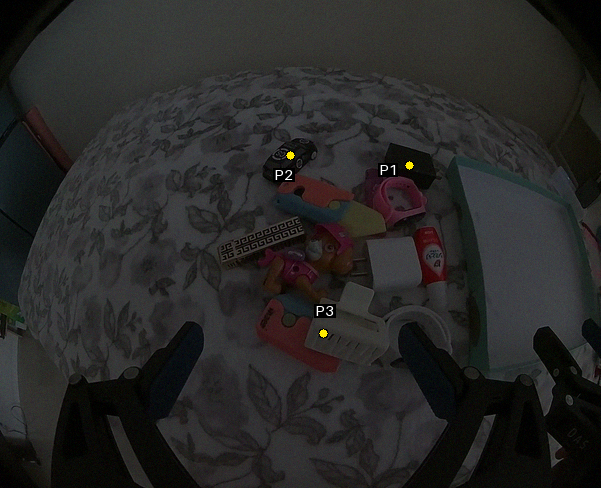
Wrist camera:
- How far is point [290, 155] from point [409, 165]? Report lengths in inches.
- 5.0 inches
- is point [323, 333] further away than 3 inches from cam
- yep
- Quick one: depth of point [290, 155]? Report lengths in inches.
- 8.9 inches
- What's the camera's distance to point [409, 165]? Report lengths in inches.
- 8.2 inches
